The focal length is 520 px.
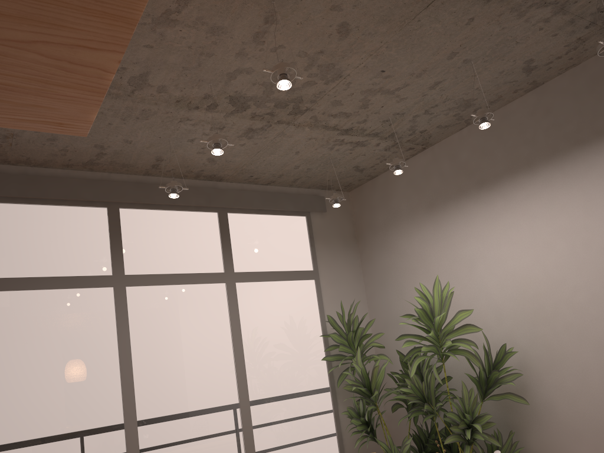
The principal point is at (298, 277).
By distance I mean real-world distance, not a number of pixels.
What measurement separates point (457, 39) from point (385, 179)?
7.50 feet

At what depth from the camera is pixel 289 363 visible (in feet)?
16.6

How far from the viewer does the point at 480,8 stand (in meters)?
2.94

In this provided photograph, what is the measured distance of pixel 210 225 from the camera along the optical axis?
4.92 metres

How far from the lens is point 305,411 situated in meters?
5.05

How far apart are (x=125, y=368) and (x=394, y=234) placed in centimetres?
290

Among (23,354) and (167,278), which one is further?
(167,278)

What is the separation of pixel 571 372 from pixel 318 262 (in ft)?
8.55

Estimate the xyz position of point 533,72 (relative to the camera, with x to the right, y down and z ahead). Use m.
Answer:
(1.70, -1.47, 3.76)

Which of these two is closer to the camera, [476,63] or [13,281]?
[476,63]

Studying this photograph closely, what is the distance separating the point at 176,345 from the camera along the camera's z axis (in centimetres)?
451

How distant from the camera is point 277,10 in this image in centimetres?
265

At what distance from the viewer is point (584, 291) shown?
147 inches

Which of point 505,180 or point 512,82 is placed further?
point 505,180

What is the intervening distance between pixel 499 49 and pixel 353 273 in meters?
2.85

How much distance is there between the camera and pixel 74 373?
4.03 metres

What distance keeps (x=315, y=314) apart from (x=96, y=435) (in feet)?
7.69

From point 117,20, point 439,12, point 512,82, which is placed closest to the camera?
point 117,20

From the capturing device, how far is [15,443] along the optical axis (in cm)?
373

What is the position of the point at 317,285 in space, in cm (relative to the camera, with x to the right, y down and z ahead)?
(20, 8, 543)

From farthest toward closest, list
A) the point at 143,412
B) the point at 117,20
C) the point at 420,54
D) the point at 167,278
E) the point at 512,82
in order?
the point at 167,278 → the point at 143,412 → the point at 512,82 → the point at 420,54 → the point at 117,20

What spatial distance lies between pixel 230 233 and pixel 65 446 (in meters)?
2.31

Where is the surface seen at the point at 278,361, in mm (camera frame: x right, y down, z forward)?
(-188, 815, 5005)
